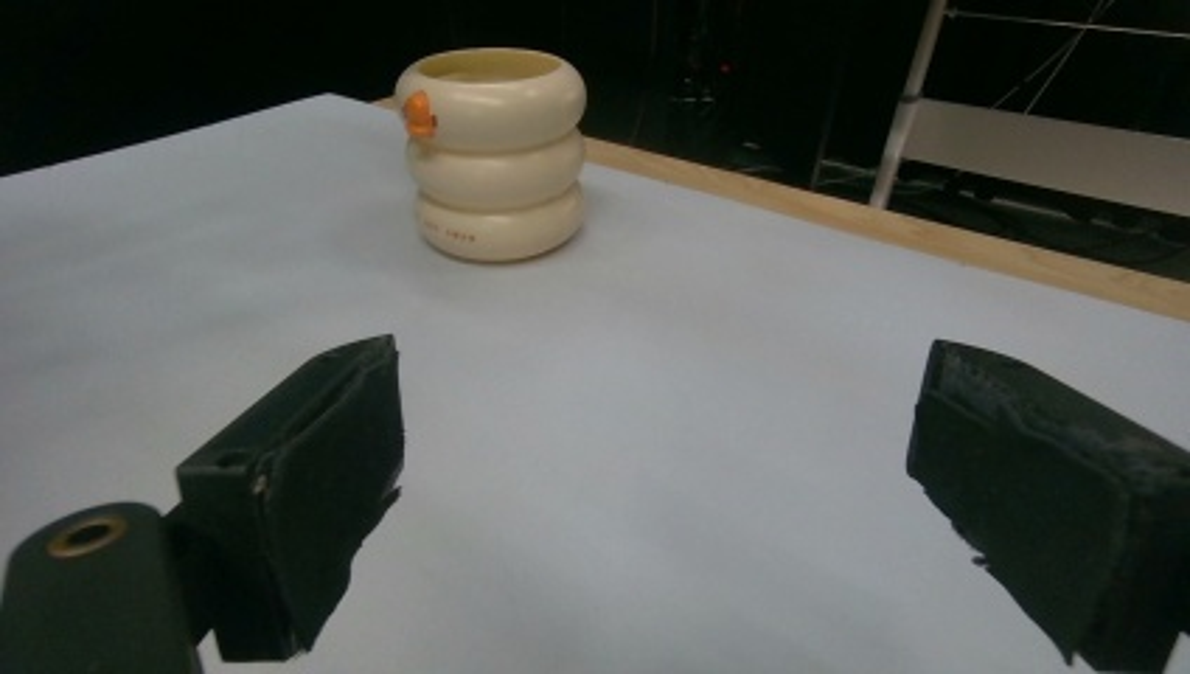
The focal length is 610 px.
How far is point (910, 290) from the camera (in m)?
0.335
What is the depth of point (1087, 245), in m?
1.634
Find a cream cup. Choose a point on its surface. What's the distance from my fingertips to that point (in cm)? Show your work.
Where the fingertips would meet: at (642, 372), depth ≈ 11.2 cm
Cream cup: at (492, 155), depth ≈ 31.3 cm
Ahead = object depth - fingertip depth = 31.3 - 11.2 = 20.1 cm
Right of the fingertips ≈ -6.1 cm
Down from the fingertips ≈ -9.9 cm
Total distance = √(ahead² + right² + down²) = √(20.1² + (-6.1)² + (-9.9)²) = 23.2 cm
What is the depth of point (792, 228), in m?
0.394
